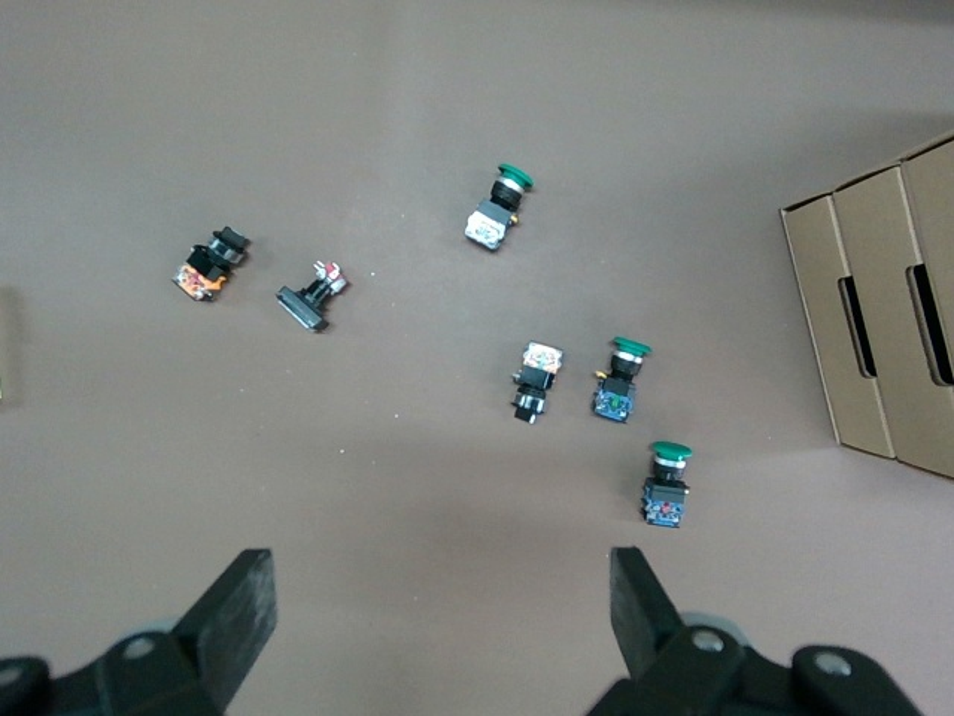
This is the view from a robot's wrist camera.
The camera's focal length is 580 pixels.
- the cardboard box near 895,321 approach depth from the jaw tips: 277 mm
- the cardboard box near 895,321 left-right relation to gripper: right
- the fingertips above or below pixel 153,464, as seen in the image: below
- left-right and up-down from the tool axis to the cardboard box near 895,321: right by 329 mm, then up by 57 mm
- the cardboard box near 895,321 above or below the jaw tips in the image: above
